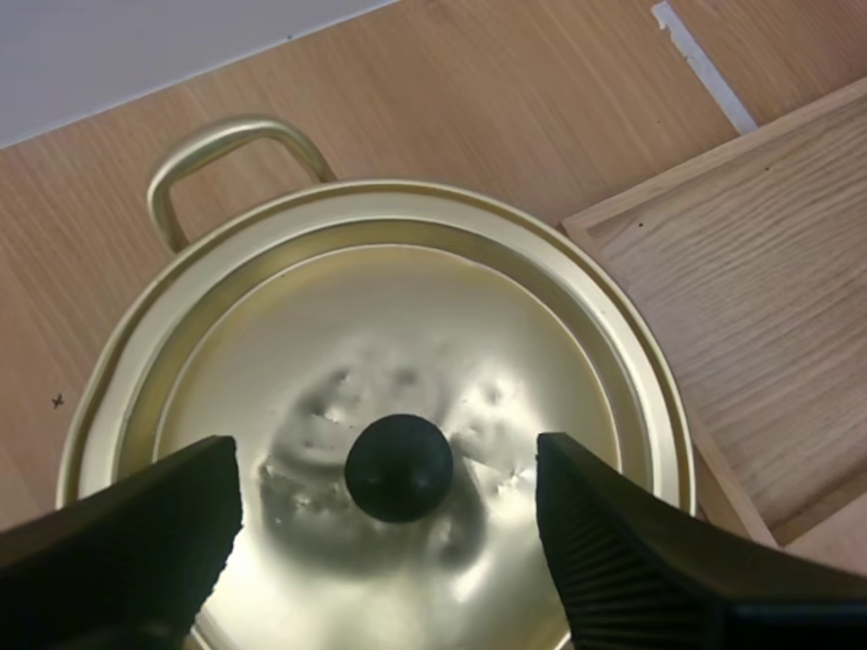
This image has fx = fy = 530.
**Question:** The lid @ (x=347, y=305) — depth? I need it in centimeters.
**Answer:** around 15.8 centimeters

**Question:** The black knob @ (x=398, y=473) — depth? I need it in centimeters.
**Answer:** around 11.8 centimeters

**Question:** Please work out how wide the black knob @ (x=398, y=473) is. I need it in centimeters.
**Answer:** around 2.4 centimeters

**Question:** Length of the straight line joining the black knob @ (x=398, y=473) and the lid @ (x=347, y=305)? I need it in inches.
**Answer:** around 2.3 inches

